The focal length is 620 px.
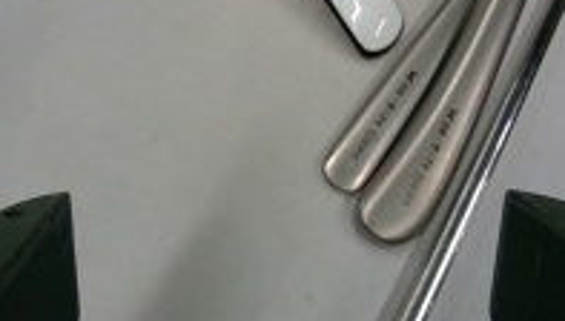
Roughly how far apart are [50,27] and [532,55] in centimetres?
13.5

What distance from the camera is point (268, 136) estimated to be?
166 mm

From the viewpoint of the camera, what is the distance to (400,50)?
0.587 ft

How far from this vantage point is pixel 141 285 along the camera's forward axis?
0.497ft

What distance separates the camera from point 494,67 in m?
0.182

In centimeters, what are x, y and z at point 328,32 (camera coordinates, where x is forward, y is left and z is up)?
(17.6, -1.2, 3.5)

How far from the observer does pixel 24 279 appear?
0.075 m

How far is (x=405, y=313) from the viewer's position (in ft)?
0.529

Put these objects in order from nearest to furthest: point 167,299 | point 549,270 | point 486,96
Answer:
point 549,270 < point 167,299 < point 486,96

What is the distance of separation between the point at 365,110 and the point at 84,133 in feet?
0.245

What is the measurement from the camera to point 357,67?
0.175 meters

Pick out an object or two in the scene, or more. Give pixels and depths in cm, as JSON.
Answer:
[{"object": "rod", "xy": [448, 230], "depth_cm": 16.8}]

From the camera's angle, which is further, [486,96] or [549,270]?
[486,96]

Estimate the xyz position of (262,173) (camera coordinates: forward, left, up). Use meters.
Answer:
(0.164, 0.006, -0.003)

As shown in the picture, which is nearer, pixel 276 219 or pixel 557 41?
pixel 276 219

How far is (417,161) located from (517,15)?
0.185 feet

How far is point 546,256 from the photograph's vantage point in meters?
0.091

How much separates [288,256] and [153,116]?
0.051 metres
